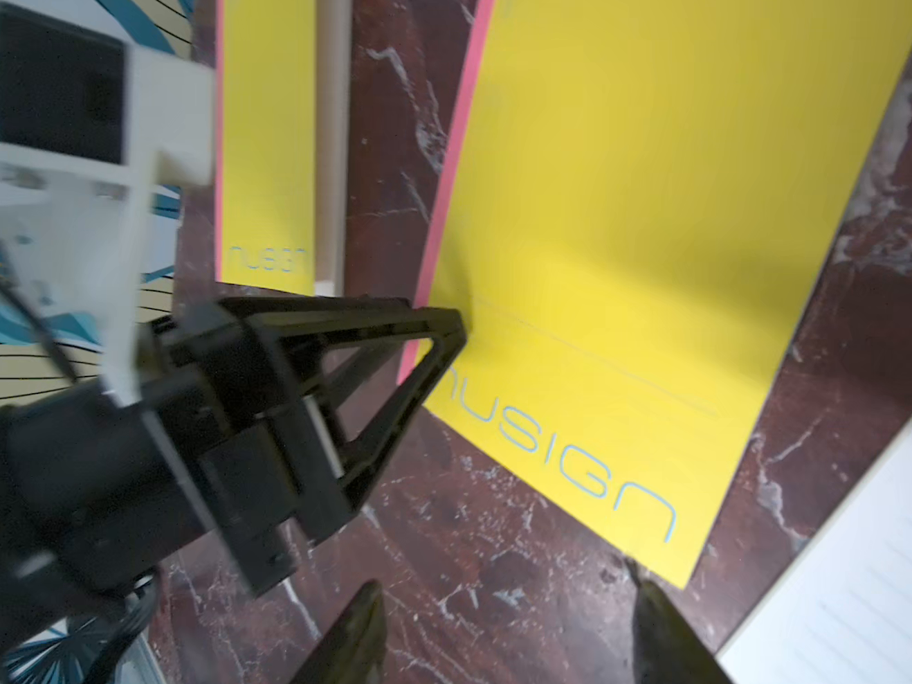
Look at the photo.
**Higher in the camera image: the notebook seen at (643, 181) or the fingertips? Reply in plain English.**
The notebook seen at (643, 181) is higher in the camera image.

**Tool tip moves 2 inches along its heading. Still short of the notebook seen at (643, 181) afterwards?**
yep

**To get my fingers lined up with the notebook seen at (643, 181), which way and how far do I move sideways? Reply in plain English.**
Centering the tool tip on the notebook seen at (643, 181) calls for a sideways translation of 4.5 centimetres right.

